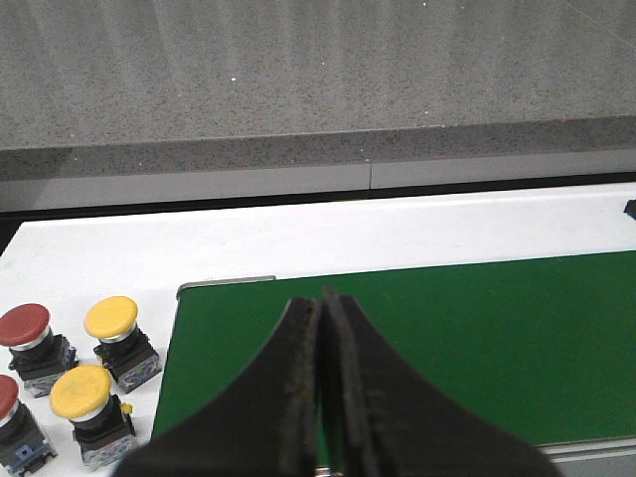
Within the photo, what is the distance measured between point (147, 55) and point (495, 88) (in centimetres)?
48.4

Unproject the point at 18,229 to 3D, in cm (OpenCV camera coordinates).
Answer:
(-35.2, 1.5, 57.5)

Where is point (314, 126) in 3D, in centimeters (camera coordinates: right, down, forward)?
(-0.5, -9.9, 53.6)

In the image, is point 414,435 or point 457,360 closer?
point 414,435

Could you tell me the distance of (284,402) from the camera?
6.8 centimetres

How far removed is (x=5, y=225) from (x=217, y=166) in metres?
0.269

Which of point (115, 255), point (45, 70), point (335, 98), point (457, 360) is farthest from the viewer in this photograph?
point (45, 70)

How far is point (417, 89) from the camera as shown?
1.952 feet

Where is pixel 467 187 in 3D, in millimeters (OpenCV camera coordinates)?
(180, -35, 592)

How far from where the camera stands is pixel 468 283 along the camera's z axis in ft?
1.267

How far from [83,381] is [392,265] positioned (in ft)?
0.969

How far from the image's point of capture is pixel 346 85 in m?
0.612

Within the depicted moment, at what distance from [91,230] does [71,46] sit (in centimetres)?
35.5

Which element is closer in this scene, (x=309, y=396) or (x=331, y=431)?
(x=309, y=396)

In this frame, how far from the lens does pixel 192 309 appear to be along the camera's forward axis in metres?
0.376

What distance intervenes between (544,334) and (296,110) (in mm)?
353

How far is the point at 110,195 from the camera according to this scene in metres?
0.575

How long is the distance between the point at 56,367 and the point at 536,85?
0.578m

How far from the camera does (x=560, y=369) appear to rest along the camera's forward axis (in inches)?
12.79

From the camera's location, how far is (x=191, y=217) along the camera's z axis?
575 mm

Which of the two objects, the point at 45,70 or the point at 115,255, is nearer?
the point at 115,255

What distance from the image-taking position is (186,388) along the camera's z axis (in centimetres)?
32.3

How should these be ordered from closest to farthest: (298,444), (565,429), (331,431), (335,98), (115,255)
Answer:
1. (298,444)
2. (331,431)
3. (565,429)
4. (115,255)
5. (335,98)
